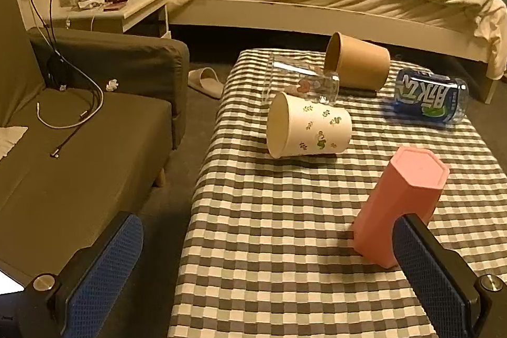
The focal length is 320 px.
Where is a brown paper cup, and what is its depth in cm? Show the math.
Location: (361, 63)
Endpoints: (349, 87), (364, 41)
Span in pixels = √((364 - 349)² + (87 - 41)²) = 48 px
True span ≈ 7.4 cm
Distance = focal length · true span / span in pixels = 320 · 7.4 / 48 = 49.3 cm
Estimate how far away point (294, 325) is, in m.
0.209
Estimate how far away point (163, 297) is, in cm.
67.5
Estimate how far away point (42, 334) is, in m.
0.046
